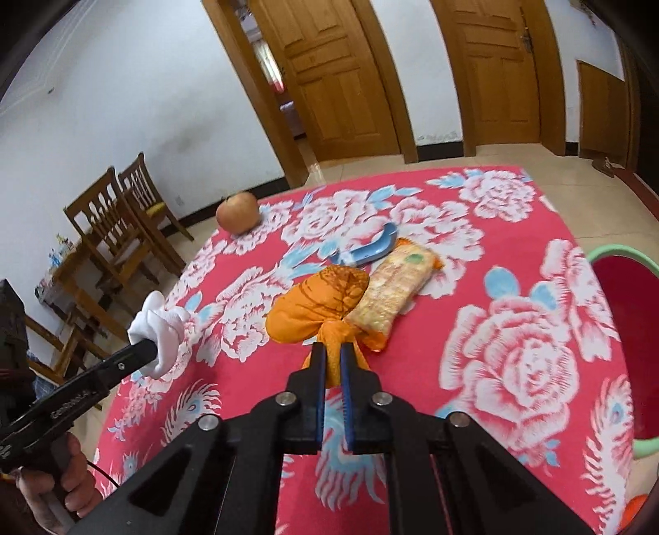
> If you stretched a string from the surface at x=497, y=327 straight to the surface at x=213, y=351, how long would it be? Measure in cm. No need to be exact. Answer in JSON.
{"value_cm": 26}
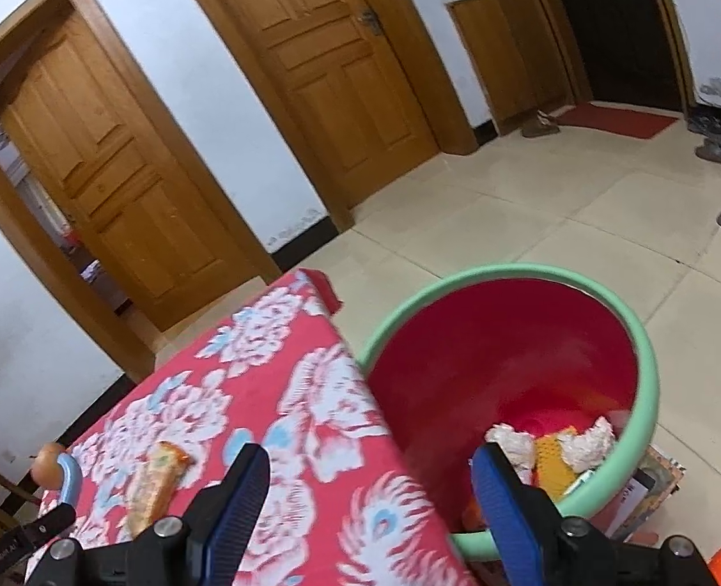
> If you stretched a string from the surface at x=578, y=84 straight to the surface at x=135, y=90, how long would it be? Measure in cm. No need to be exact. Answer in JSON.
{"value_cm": 259}
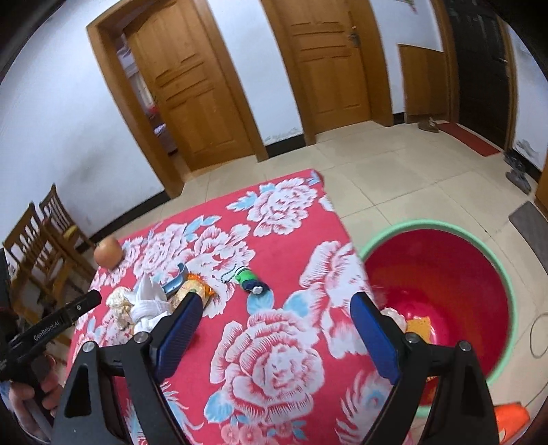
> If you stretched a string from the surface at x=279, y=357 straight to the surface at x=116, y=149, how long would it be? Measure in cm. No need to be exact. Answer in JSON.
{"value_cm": 200}
